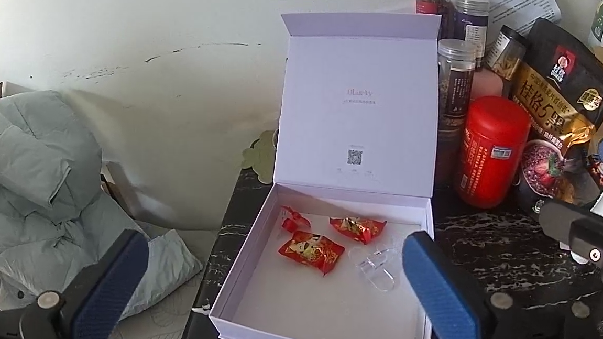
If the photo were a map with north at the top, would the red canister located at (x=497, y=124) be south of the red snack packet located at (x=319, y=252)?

no

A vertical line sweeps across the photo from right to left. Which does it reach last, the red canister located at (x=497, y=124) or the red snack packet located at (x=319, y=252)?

the red snack packet

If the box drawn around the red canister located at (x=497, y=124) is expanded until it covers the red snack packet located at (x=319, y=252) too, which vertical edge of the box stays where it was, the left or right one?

right

